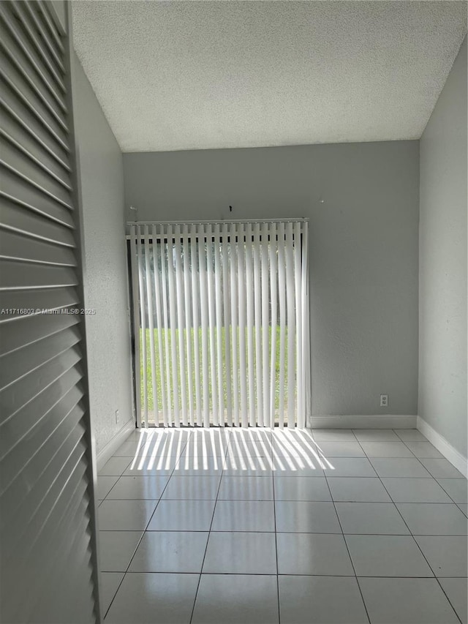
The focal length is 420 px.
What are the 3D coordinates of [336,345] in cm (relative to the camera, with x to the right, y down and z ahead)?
(98, 32, 407)

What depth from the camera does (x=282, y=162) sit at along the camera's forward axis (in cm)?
404

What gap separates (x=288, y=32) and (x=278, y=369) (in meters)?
2.71

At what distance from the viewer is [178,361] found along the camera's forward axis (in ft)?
13.5

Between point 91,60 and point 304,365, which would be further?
point 304,365

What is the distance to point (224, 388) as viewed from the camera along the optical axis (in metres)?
4.10

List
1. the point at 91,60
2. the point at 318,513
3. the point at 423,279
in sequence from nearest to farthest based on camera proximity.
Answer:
the point at 318,513 → the point at 91,60 → the point at 423,279

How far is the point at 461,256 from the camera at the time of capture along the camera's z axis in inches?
121

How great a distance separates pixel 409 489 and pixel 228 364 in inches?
72.7

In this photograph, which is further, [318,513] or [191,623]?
[318,513]

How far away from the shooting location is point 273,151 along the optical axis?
4.04 meters

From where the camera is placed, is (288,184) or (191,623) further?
(288,184)

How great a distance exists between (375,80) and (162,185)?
2.05m

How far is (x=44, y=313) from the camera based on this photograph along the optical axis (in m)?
0.89

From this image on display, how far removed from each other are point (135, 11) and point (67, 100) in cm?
213

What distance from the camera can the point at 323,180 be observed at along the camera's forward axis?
4.02m

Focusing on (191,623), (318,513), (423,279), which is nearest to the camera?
(191,623)

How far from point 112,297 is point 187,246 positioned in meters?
0.87

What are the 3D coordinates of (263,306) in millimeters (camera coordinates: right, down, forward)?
(280, -48, 4016)

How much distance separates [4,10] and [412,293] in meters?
3.89

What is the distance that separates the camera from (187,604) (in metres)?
1.83

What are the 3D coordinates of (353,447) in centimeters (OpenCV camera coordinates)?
(103, 116, 364)

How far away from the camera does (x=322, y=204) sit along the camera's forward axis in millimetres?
4020
